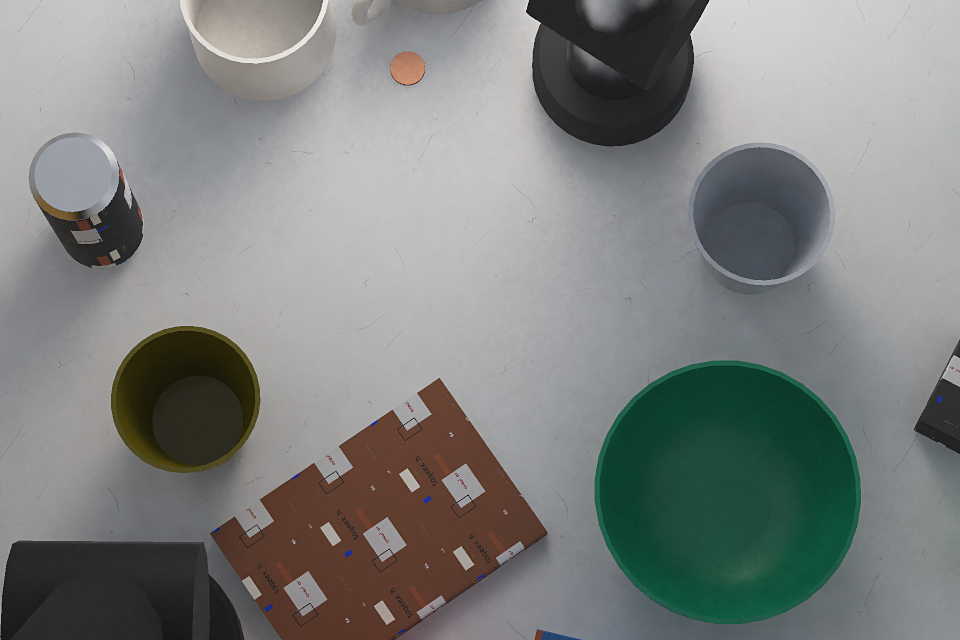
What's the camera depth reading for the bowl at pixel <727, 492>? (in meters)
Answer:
1.80 m
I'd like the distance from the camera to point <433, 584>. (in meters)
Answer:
1.78 m
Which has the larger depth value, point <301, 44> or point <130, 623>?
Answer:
point <301, 44>
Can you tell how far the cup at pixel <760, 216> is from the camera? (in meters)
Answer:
1.84 m
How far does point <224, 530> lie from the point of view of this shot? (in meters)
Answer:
1.79 m
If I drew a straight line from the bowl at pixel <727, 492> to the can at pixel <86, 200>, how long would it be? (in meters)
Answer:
0.43 m
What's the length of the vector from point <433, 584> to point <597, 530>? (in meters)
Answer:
0.11 m
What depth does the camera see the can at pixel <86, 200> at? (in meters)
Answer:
1.71 m
